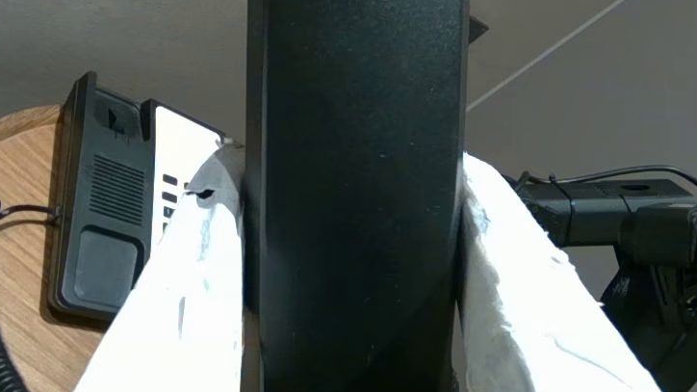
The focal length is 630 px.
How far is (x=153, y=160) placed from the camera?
1.750 ft

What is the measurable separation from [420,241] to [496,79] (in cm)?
105.9

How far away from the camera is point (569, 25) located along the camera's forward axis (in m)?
1.033

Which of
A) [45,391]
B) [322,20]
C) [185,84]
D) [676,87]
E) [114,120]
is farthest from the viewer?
[676,87]

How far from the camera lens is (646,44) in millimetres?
991

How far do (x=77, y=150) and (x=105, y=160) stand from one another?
0.023m

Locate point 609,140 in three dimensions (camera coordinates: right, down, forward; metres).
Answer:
(0.404, -0.089, 1.017)

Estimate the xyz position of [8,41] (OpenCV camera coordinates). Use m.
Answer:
(-0.314, -0.143, 0.552)

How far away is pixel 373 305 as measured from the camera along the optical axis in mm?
98

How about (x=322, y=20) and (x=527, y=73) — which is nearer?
(x=322, y=20)

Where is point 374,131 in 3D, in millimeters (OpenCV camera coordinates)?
(4, -10, 94)

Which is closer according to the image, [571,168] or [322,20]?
[322,20]

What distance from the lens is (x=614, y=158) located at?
100.9 cm

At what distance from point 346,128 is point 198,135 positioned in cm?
51.3

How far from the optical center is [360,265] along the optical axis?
96mm

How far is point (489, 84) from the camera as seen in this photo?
1113 mm

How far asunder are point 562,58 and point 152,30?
27.83 inches

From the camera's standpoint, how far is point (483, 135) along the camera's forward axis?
1142mm

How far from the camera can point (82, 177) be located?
47.3 cm

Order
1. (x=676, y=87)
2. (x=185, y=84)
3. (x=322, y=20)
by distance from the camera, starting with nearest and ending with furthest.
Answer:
(x=322, y=20) → (x=185, y=84) → (x=676, y=87)

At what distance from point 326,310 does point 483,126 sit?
1.085 m

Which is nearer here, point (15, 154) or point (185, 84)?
point (15, 154)
